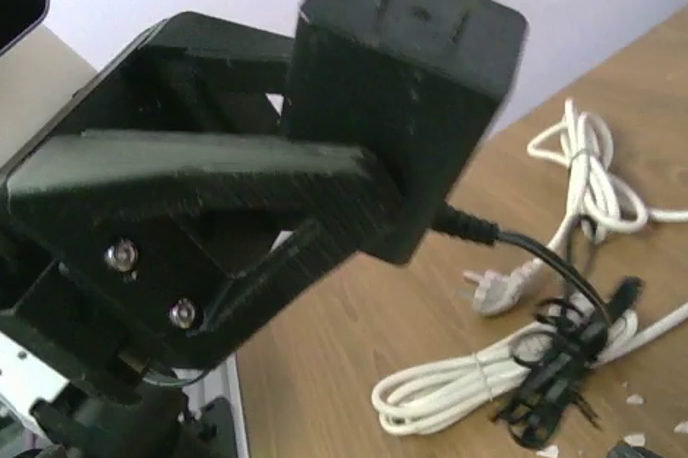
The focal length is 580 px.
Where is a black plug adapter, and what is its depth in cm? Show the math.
Position in the image: (401, 75)
Edge pixels: (293, 57), (473, 147)
Size in the image = √((473 - 293)² + (147 - 57)²) = 201 px
Physical size ≈ 3.2 cm
Distance = focal length × physical size / size in the image = 580 × 3.2 / 201 = 9.2 cm
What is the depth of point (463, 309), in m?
0.464
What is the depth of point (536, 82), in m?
0.683
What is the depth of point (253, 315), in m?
0.132
